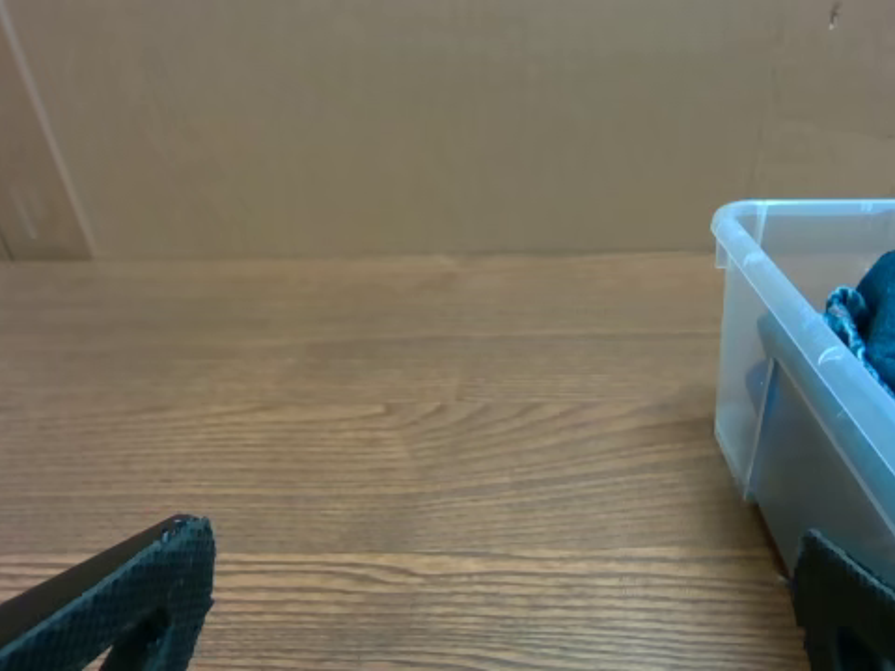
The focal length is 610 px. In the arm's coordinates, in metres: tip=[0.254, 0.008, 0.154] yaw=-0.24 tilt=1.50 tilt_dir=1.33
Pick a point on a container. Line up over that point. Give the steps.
Container: pixel (780, 319)
Spot straight below the gripper: below the picture
Gap right in the picture: about 0.110 m
Gap up in the picture: about 0.145 m
Picture right, in the arm's axes = (cos(yaw), sin(yaw)) = (cos(-0.24), sin(-0.24)) = (0.971, -0.238)
Picture up, in the arm's axes = (-sin(yaw), cos(yaw)) = (0.238, 0.971)
Move = gap right * picture right + gap up * picture up = 0.110 * (0.971, -0.238) + 0.145 * (0.238, 0.971) = (0.141, 0.115) m
New position = tip + move = (0.254, 0.008) + (0.141, 0.115) = (0.395, 0.123) m
Length of the move = sqrt(0.141^2 + 0.115^2) = 0.182 m
Lined up before the move (within 0.02 m)? 0.182 >= 0.02, so no
